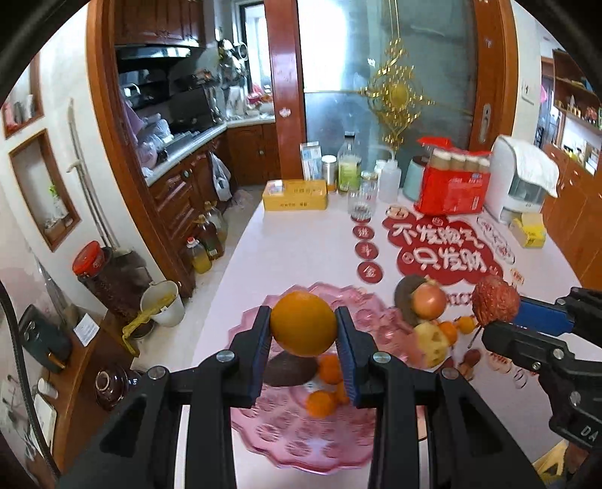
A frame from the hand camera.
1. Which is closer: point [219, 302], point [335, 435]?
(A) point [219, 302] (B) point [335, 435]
(B) point [335, 435]
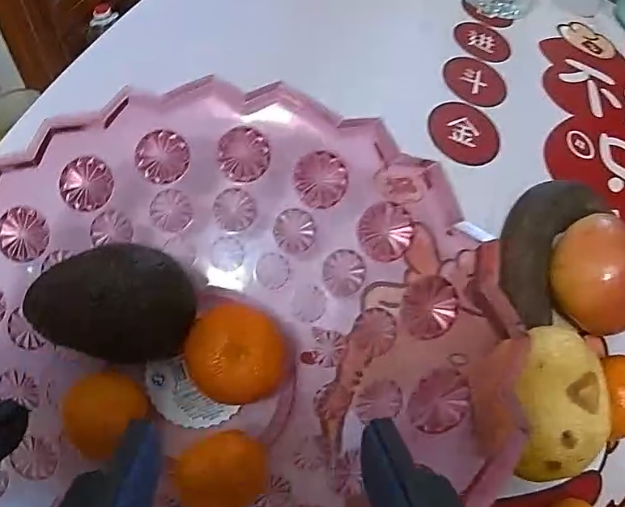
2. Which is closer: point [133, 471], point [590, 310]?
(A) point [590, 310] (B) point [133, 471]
(B) point [133, 471]
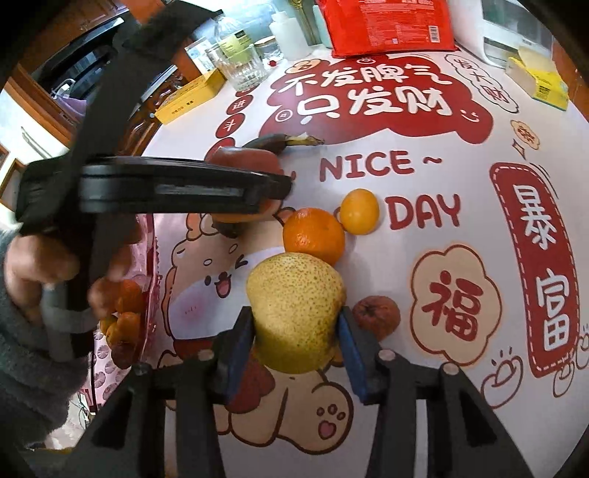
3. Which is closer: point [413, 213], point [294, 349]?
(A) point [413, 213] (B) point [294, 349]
(B) point [294, 349]
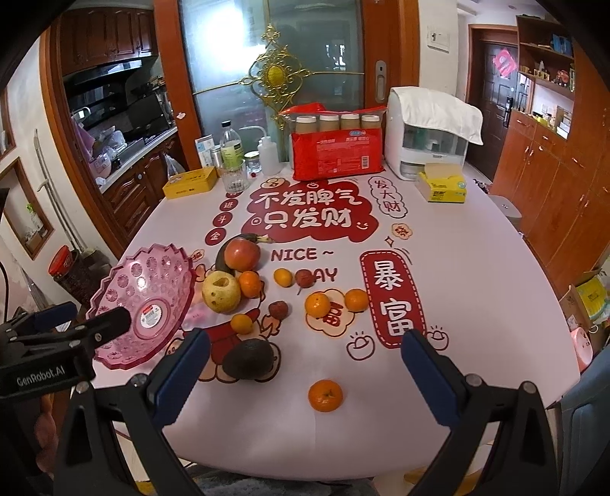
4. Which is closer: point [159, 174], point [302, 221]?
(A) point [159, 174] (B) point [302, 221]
(B) point [302, 221]
